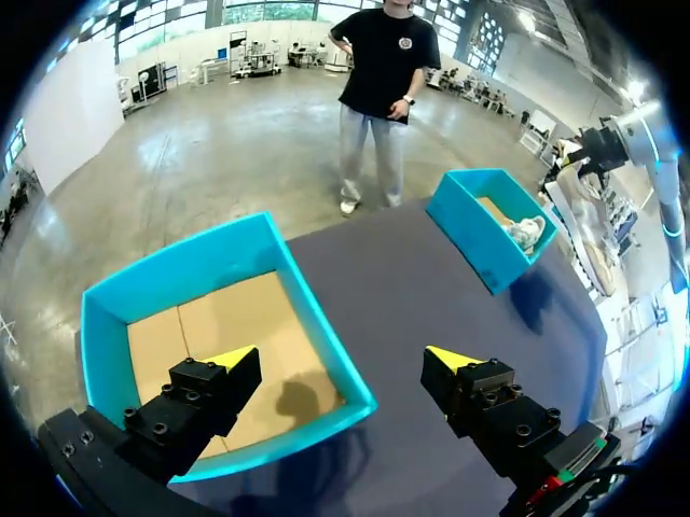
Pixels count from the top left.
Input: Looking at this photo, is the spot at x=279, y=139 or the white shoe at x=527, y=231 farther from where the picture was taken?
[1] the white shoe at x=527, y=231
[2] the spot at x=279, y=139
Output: [2] the spot at x=279, y=139
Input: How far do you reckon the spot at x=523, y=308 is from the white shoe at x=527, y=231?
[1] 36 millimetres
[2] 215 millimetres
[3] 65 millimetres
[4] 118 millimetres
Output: [2] 215 millimetres
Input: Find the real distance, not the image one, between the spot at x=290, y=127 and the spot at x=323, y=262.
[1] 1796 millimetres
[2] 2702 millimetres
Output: [2] 2702 millimetres
